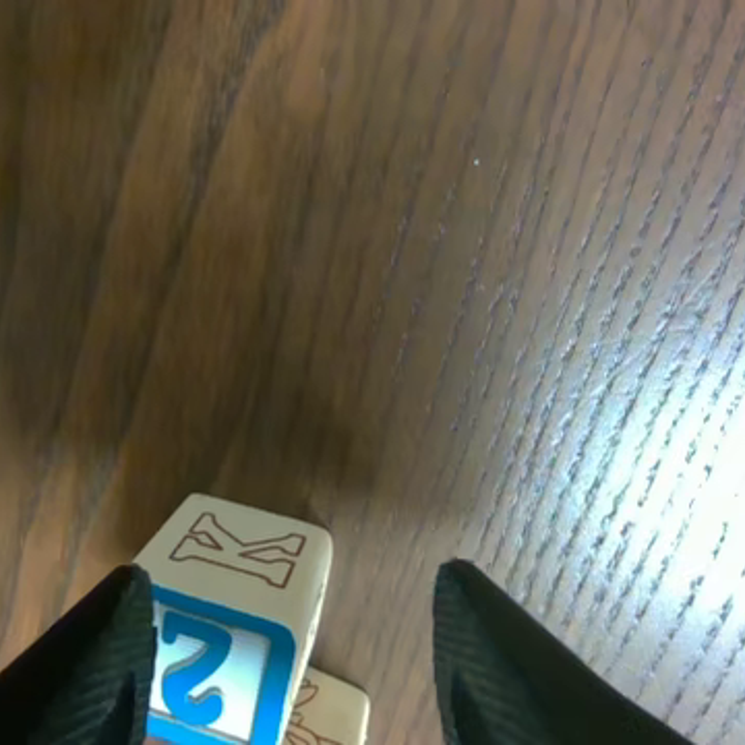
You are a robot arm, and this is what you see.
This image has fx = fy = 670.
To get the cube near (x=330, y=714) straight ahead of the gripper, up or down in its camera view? Looks like down.
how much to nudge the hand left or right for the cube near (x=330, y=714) Roughly 0.9 centimetres to the right.
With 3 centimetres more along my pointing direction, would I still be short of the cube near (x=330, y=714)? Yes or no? no
